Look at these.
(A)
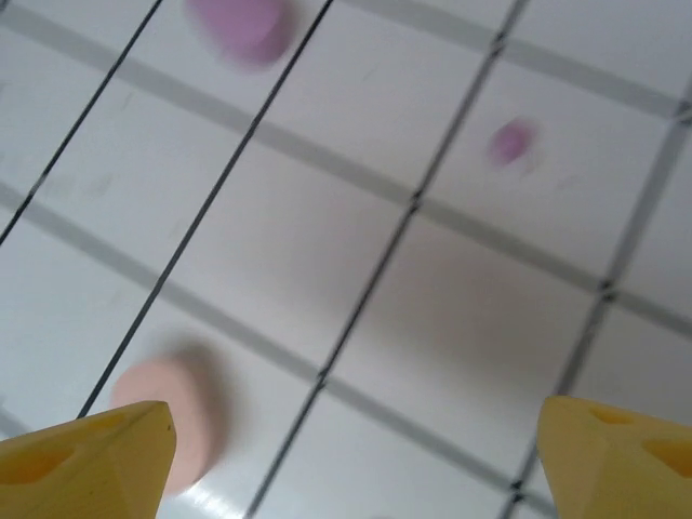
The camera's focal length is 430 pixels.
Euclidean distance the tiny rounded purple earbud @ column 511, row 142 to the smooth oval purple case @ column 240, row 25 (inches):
6
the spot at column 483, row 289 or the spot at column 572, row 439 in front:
spot at column 572, row 439
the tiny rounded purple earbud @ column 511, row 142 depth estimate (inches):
8
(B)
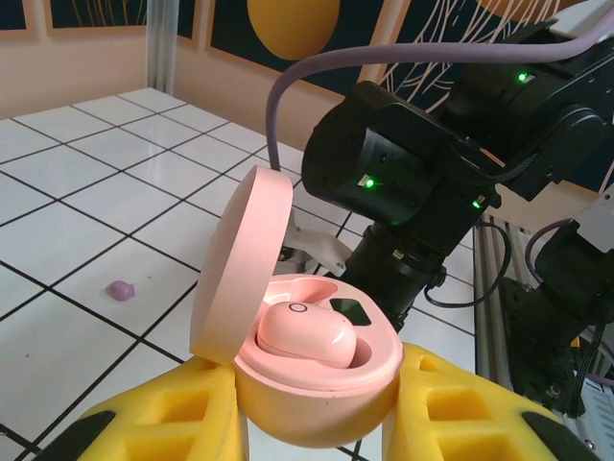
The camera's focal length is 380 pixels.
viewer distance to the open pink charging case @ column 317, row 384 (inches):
3
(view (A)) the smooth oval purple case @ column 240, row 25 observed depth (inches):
9
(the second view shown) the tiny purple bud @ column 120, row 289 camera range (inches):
14
